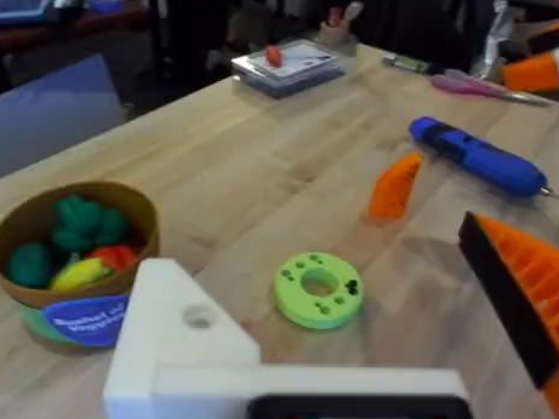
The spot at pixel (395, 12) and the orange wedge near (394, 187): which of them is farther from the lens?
the spot at pixel (395, 12)
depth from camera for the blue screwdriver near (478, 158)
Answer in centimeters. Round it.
62 cm
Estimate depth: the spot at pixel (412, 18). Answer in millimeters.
1878 mm
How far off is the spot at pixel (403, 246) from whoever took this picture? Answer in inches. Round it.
21 in
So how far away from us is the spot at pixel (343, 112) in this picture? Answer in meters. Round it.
0.77 m
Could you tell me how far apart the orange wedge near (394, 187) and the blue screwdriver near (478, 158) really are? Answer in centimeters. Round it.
18 cm
